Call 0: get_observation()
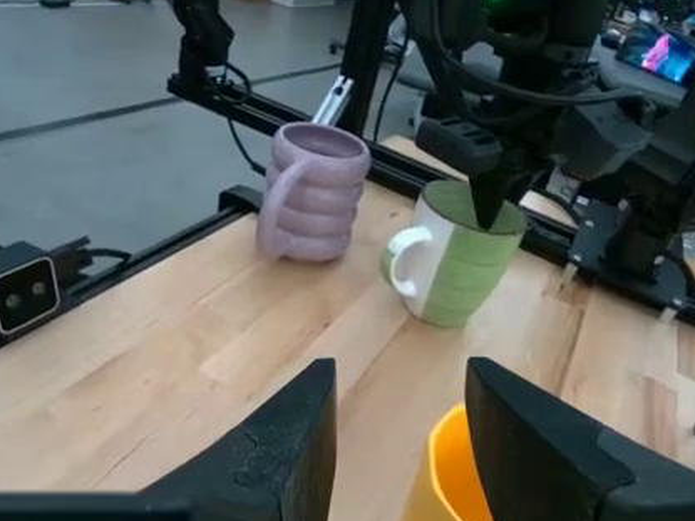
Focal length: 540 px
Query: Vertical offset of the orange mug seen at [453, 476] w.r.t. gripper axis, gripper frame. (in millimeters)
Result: Down by 139 millimeters
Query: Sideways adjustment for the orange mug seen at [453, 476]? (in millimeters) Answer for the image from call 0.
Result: Right by 40 millimeters
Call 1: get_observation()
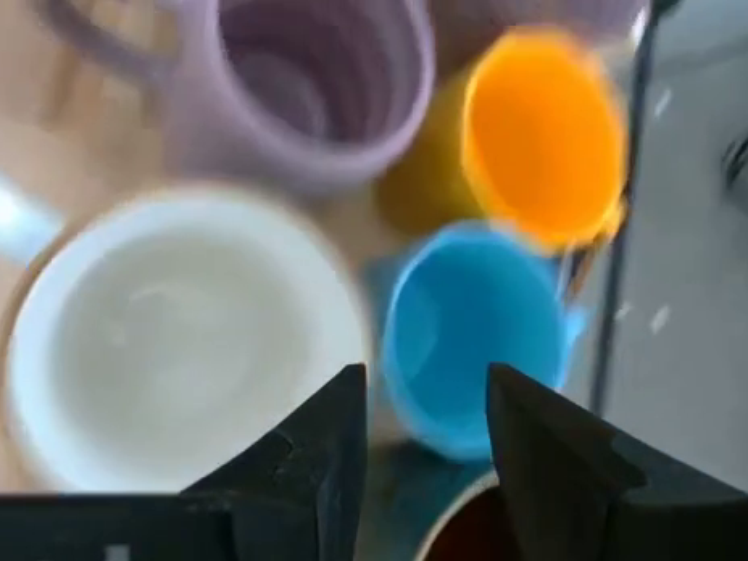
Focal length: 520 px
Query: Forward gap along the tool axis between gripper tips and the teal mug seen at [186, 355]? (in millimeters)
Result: 133 millimeters
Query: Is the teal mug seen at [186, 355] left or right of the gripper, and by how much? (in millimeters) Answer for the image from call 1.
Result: Left by 108 millimeters
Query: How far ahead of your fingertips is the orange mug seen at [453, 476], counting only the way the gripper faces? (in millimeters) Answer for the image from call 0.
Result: 135 millimeters
